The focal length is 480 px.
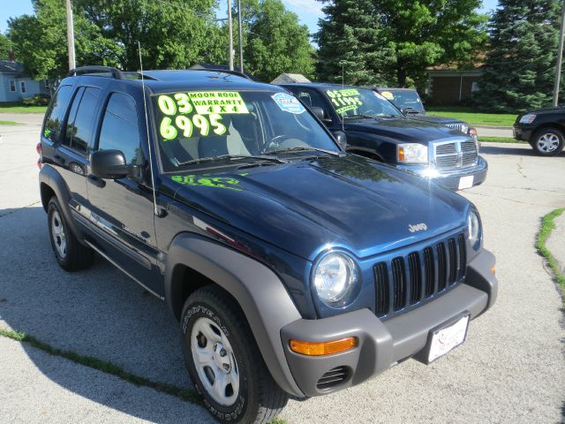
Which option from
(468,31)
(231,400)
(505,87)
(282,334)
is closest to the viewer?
(282,334)

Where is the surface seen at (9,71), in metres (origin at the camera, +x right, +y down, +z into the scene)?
(-30.82, -15.78, 53.97)

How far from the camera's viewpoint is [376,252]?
2.37m

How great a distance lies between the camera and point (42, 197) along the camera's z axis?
5.20 m

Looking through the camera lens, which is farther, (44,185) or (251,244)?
(44,185)

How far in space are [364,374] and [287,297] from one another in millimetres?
510

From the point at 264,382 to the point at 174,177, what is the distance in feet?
4.48

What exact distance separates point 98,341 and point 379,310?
223 cm

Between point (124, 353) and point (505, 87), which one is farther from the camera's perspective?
point (505, 87)

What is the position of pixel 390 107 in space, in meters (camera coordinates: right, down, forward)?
(1.93, -1.87, 8.54)

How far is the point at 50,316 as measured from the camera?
12.9 feet

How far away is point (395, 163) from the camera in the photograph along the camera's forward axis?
657 centimetres

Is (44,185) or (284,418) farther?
(44,185)

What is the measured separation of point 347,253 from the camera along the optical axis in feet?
7.52

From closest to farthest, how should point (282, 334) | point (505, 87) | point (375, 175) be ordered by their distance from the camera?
1. point (282, 334)
2. point (375, 175)
3. point (505, 87)

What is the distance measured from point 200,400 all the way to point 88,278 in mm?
2401

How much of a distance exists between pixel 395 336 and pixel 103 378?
6.32 ft

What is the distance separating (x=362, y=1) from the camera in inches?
1215

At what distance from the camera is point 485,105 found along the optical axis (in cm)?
3094

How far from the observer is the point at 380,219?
256cm

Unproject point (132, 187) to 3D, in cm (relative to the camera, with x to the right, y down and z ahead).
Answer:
(-103, -17, 328)

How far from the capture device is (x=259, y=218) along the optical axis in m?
2.45

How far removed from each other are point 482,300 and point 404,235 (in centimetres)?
70
